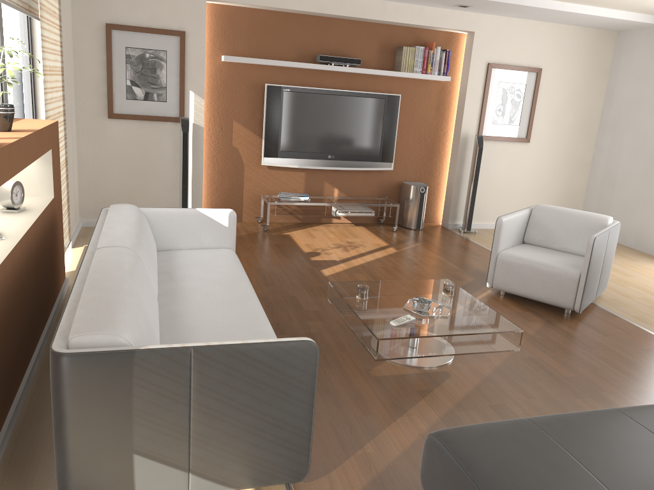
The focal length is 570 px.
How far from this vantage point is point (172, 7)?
5.50 metres

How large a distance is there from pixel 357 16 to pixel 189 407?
5092 millimetres

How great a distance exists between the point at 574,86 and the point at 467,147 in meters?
1.60

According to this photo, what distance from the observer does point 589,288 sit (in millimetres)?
4352

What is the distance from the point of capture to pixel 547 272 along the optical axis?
438 centimetres

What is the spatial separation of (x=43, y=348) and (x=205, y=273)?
39.3 inches

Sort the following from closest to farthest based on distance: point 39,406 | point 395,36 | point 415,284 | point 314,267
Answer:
1. point 39,406
2. point 415,284
3. point 314,267
4. point 395,36

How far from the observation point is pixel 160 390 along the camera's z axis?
6.39 feet

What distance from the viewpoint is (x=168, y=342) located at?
2.60 m

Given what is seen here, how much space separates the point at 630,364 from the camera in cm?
362

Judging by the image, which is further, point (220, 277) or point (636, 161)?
point (636, 161)

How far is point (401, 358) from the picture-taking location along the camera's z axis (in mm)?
3061

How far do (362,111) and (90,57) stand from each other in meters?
2.89

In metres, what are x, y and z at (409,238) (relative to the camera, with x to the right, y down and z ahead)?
(0.93, -0.08, 6.40)

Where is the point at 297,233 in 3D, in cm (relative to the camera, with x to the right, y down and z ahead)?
(-33, -13, 623)

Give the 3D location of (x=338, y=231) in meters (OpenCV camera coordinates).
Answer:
(0.13, -0.15, 6.43)

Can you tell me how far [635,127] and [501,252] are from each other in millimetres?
3398

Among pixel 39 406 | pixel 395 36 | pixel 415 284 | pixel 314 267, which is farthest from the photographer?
pixel 395 36

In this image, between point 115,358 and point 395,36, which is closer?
point 115,358

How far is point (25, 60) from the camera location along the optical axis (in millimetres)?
4515

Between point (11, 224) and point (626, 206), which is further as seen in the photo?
point (626, 206)

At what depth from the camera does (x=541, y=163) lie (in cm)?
718

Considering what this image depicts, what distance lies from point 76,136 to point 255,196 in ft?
6.41
